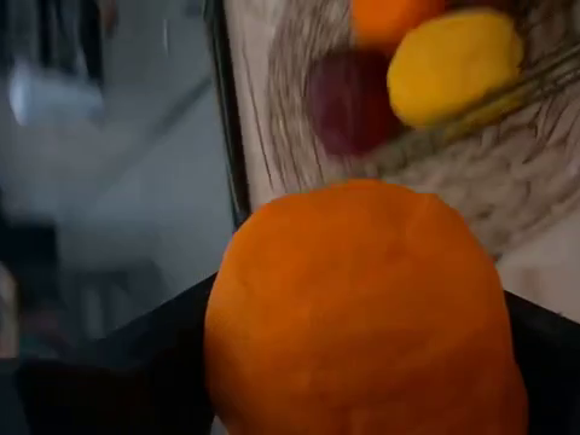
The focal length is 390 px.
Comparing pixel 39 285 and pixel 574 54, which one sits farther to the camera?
pixel 39 285

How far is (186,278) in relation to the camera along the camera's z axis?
2373 mm

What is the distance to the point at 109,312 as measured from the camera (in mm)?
3019

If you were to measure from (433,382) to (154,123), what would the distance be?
297.4cm

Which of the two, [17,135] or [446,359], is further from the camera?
[17,135]

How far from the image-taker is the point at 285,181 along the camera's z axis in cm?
45.9

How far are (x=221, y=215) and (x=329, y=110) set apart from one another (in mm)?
1857

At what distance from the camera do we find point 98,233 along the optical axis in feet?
11.297

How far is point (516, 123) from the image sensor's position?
0.273 meters

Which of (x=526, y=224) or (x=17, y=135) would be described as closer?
(x=526, y=224)

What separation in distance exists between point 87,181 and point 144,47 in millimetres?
1436

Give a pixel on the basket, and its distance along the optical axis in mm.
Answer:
[551, 169], 257 mm

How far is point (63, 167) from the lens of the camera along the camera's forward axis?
417.1 centimetres

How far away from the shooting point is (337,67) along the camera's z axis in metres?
0.309

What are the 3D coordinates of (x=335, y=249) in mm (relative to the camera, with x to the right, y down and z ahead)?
(9, 6, 73)

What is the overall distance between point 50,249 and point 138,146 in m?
1.436

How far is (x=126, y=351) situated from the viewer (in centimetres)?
6.2

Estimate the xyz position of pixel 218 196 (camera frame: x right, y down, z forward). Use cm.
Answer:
(-38.7, -11.4, 215.6)
